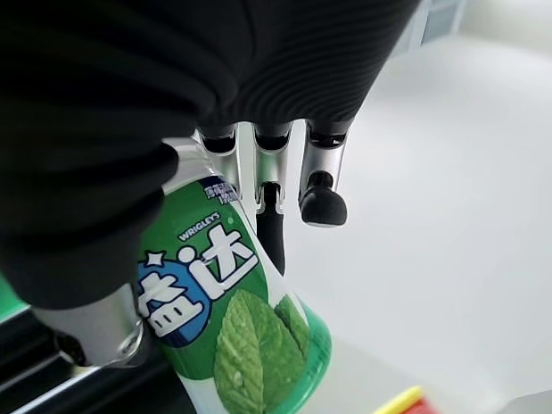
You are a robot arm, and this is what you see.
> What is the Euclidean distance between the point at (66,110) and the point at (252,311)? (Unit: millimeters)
73 millimeters.
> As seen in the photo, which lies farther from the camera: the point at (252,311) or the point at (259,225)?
The point at (259,225).
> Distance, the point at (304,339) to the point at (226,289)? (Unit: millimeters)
32 millimeters.
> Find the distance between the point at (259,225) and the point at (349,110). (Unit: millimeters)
80 millimeters.
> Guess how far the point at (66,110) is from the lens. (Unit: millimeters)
40 millimeters.
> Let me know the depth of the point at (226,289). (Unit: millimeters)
90 millimeters.
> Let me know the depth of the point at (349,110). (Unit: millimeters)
88 millimeters.
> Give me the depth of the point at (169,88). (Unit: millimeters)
49 millimeters.
